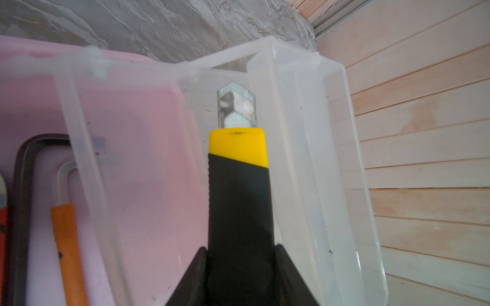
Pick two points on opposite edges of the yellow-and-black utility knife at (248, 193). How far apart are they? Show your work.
Actual span ≈ 2.9 cm
Edge pixels: (209, 193), (270, 193)
Span in the image = 270 − 209 = 61 px
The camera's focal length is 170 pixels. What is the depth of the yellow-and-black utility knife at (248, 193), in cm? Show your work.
Distance = focal length × actual span / span in the image = 170 × 2.9 / 61 = 8.1 cm
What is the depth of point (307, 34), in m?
0.437
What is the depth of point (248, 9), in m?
0.298
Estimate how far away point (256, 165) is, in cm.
8.2
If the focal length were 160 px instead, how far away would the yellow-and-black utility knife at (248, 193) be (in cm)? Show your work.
Distance = focal length × actual span / span in the image = 160 × 2.9 / 61 = 7.6 cm
